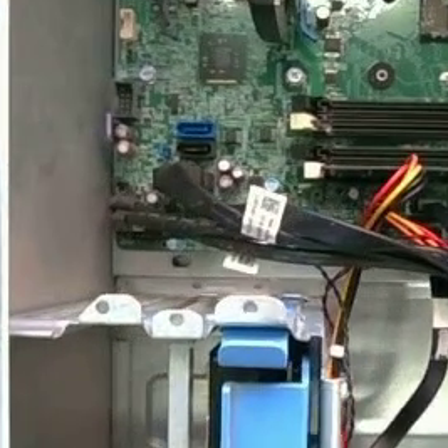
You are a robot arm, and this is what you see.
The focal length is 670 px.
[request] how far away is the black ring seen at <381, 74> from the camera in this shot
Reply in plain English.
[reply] The black ring seen at <381, 74> sits about 29.7 centimeters away.
